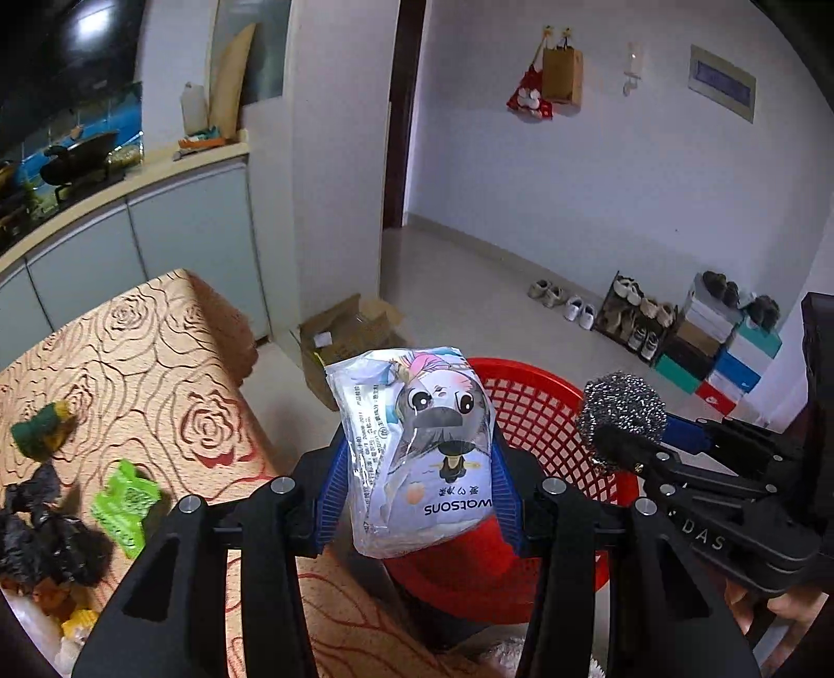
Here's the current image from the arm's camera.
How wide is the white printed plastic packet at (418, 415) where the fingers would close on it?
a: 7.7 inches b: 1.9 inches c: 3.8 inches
b

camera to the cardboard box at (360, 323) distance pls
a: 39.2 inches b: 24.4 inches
a

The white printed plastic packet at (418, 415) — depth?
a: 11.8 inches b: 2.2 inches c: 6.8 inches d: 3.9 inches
d

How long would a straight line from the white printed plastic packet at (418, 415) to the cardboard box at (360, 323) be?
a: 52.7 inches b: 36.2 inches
b

